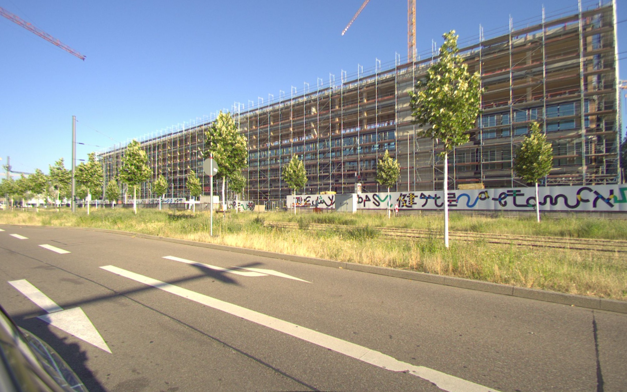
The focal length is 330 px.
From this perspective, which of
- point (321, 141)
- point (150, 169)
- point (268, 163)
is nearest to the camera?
point (150, 169)

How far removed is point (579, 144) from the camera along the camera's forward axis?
111 ft

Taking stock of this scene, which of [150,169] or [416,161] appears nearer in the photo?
[150,169]

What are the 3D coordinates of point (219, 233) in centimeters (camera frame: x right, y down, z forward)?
(-342, 144, 1259)

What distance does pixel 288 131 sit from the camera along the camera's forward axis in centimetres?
6468

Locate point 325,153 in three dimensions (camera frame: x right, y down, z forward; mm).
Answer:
(2863, -6929, 56021)

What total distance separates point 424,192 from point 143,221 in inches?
1174

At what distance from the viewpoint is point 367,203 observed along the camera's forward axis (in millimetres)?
42685

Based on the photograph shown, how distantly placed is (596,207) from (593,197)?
776 millimetres

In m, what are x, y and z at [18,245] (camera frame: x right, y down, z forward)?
(-10.51, 1.78, 11.81)

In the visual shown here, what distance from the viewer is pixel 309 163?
58.4 meters

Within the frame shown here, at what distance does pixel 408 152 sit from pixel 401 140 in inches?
81.1

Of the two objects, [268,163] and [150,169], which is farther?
[268,163]

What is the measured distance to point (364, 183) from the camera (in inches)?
2002

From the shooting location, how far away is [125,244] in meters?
11.4

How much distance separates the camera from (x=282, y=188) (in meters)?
62.6

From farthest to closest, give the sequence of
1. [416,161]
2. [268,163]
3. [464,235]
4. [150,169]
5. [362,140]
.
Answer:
[268,163]
[362,140]
[416,161]
[150,169]
[464,235]

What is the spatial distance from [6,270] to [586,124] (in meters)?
45.1

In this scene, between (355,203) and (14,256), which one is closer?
(14,256)

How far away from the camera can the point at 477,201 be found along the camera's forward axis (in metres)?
33.0

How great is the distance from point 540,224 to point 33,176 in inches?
2059

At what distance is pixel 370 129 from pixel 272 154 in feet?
72.8

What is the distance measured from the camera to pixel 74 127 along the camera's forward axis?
31.8 m
